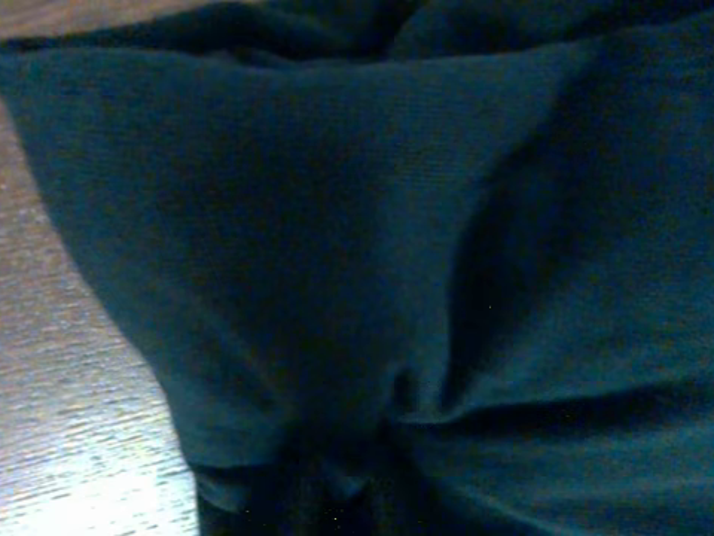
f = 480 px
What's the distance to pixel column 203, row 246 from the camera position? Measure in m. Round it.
0.10 m

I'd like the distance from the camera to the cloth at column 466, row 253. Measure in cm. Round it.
11 cm

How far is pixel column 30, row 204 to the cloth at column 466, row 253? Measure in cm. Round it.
9 cm

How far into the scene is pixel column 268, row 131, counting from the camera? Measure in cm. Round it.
10 cm

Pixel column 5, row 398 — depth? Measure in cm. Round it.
11 cm

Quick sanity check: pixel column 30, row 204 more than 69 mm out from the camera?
yes

